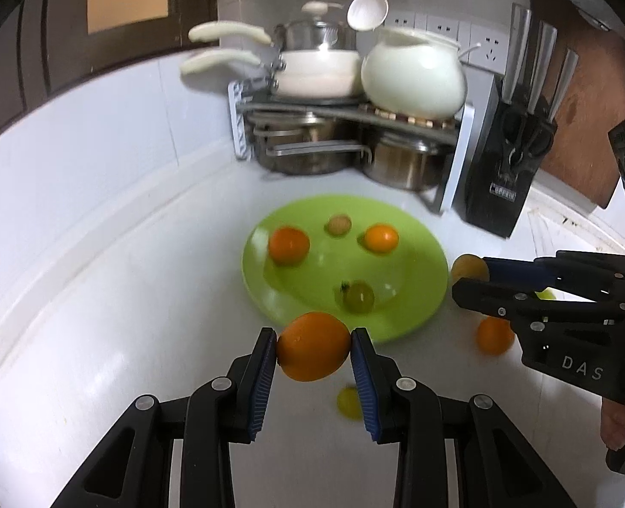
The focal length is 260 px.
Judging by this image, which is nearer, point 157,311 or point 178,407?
point 178,407

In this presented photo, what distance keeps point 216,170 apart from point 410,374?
465mm

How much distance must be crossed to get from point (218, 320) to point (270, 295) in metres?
0.06

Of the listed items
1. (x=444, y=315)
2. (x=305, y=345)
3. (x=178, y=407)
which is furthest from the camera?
(x=444, y=315)

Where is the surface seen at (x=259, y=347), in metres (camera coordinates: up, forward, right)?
(-0.037, 0.099, -0.021)

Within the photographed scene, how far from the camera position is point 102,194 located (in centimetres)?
29.6

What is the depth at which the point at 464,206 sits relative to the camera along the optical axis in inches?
15.28

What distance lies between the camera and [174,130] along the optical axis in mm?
368

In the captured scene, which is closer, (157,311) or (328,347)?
(328,347)

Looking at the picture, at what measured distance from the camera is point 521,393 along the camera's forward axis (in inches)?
6.37

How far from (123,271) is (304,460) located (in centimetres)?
30.4

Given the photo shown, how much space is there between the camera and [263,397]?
0.267 feet

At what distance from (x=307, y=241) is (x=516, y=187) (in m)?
0.30

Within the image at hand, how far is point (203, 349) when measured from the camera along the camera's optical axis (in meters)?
0.21

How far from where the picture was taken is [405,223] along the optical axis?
0.32m

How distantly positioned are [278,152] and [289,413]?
324 millimetres

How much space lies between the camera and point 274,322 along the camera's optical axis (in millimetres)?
235

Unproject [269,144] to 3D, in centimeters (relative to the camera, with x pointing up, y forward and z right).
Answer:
(18.2, 40.9, -7.2)

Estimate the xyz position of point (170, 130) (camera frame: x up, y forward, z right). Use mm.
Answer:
(210, 360, -237)

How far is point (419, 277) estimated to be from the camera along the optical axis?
0.846 feet

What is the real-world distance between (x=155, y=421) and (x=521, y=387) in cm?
28.1

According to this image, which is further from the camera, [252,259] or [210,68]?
[210,68]

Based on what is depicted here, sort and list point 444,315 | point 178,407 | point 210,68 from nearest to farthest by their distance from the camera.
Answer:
point 178,407 < point 444,315 < point 210,68
